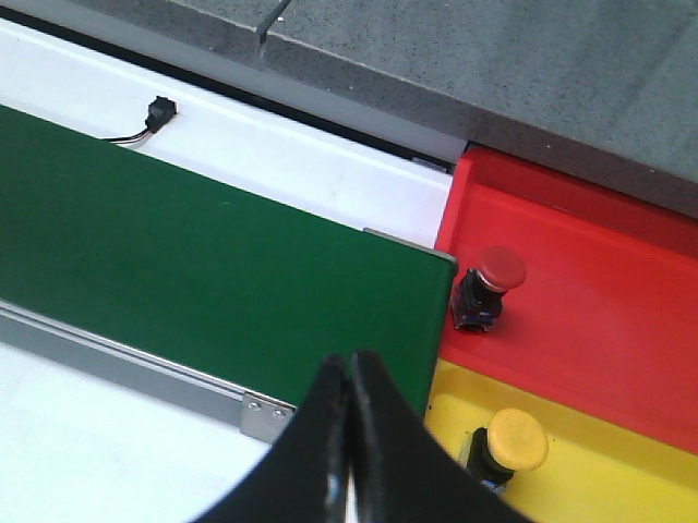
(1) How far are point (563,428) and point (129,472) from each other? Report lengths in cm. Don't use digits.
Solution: thirty-one centimetres
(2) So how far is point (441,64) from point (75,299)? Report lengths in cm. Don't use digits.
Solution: thirty-nine centimetres
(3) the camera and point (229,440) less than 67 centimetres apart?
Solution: yes
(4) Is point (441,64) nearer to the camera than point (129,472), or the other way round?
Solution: point (129,472)
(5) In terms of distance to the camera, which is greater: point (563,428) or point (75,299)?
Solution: point (563,428)
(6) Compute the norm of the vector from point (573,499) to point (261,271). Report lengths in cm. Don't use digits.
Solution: twenty-eight centimetres
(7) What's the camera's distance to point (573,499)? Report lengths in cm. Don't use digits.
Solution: thirty-nine centimetres
